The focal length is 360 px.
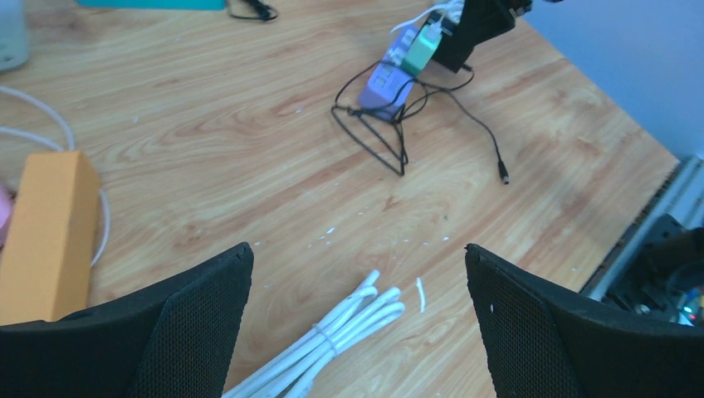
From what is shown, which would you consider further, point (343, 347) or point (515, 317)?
point (343, 347)

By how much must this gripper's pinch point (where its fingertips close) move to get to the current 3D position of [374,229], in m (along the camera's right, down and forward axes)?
(0.017, 0.009, 0.217)

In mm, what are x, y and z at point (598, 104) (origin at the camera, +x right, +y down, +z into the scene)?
(409, -167, 605)

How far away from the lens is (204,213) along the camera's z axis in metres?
0.32

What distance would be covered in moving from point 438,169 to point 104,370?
39.9cm

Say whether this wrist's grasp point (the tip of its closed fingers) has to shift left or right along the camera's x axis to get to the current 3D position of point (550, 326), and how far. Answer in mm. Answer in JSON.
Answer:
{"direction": "right", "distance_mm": 44}

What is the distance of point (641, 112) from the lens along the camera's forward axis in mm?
650

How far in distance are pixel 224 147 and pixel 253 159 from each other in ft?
0.10

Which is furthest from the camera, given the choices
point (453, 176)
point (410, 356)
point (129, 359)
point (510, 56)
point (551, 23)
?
point (551, 23)

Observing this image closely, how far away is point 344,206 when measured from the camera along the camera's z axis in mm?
369

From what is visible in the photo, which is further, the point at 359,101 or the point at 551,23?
the point at 551,23

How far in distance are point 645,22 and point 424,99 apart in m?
0.43

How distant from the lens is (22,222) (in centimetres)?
22.9

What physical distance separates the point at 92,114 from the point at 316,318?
28.7 centimetres

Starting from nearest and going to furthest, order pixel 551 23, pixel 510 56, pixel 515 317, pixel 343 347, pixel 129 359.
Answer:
pixel 129 359, pixel 515 317, pixel 343 347, pixel 510 56, pixel 551 23

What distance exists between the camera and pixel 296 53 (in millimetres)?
455

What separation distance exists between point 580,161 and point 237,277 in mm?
540

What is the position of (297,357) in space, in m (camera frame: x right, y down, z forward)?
(-0.043, 0.111, 0.255)

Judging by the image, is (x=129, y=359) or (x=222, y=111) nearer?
(x=129, y=359)

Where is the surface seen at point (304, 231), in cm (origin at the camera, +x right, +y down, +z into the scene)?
(-5.2, 2.8, 34.3)

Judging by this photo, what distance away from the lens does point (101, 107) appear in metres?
0.34

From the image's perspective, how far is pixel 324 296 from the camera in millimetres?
319

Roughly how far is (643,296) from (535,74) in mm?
373

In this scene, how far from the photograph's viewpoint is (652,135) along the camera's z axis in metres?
0.65

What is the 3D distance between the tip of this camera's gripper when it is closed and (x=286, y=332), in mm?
181

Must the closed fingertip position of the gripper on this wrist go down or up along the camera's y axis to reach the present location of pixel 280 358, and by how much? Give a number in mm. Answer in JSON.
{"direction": "down", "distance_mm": 95}

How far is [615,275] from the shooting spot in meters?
0.43
